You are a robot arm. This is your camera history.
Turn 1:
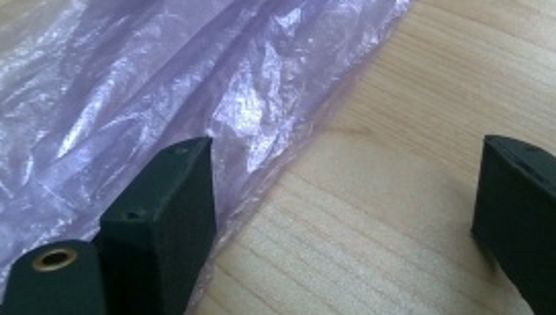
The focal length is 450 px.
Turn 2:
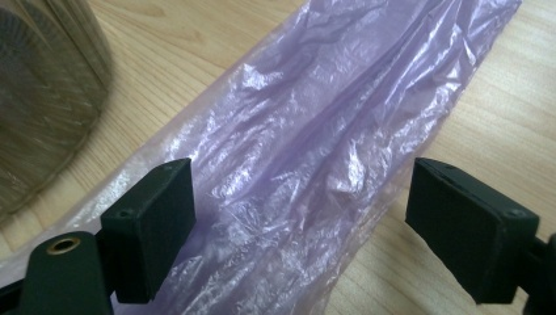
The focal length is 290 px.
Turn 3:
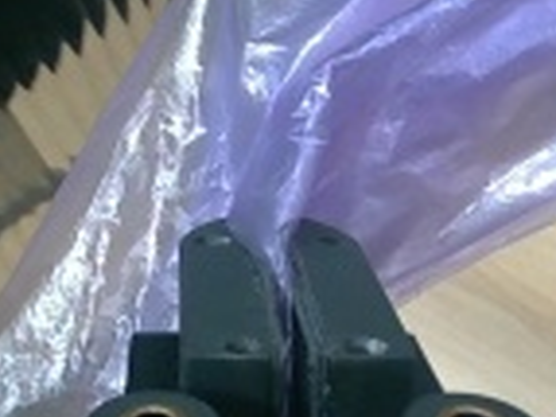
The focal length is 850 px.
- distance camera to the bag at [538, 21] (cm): 12.3
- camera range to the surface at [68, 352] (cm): 13.0
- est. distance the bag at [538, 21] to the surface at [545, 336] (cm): 30.3
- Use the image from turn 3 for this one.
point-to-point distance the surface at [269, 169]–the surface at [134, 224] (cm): 2.9
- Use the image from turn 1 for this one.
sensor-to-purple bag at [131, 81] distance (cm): 13.1
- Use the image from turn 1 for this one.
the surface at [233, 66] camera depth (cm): 13.0
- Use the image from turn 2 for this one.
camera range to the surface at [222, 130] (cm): 13.0
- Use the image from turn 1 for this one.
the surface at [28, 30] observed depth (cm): 14.5
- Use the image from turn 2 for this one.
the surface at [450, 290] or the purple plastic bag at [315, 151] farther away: purple plastic bag at [315, 151]
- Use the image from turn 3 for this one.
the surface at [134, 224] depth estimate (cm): 13.3
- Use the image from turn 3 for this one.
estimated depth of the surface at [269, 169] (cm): 11.4
